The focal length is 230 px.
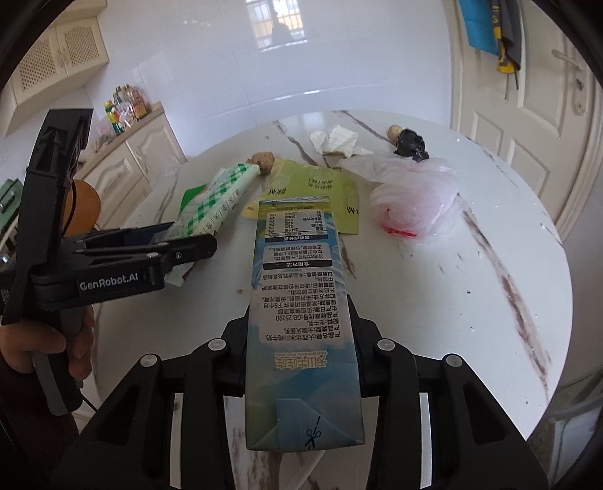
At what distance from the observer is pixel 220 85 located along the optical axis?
3.358 ft

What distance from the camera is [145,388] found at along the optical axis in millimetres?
50

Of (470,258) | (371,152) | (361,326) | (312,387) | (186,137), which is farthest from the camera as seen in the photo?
(186,137)

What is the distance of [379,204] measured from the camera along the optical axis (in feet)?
0.542

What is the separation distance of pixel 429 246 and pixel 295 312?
5.10 inches

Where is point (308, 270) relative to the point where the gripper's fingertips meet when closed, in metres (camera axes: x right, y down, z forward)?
(0.003, -0.025, -0.033)

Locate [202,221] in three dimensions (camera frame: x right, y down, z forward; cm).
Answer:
(-8.1, -1.9, 18.5)

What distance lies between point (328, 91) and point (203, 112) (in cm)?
72.6

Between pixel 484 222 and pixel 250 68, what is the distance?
1.284 m

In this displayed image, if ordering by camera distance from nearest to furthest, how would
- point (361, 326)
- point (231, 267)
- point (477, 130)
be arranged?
point (361, 326)
point (231, 267)
point (477, 130)

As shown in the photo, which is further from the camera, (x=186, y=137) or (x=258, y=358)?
(x=186, y=137)

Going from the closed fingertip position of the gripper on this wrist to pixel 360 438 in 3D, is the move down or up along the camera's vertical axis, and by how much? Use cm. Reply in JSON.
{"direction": "down", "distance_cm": 2.0}

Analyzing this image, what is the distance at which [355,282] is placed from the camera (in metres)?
0.155

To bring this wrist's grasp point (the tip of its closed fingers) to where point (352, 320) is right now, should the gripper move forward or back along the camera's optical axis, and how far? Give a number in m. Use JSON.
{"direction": "back", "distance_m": 0.041}

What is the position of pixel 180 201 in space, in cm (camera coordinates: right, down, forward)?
(-16.4, -5.9, 29.1)

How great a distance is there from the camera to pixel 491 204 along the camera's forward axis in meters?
0.170

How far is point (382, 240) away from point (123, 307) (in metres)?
0.252

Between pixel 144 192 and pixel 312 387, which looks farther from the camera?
pixel 144 192

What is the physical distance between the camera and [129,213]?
88.9 centimetres

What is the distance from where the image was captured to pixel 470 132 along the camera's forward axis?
36.88 inches

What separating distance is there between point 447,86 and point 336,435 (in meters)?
1.599

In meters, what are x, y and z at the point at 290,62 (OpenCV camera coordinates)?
(-0.046, -0.944, 0.946)

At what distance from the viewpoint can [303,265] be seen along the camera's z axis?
0.098 meters

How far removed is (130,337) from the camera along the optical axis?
156 millimetres

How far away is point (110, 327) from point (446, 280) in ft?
0.985

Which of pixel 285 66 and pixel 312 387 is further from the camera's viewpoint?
pixel 285 66

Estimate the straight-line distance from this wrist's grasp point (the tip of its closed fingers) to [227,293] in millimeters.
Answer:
69
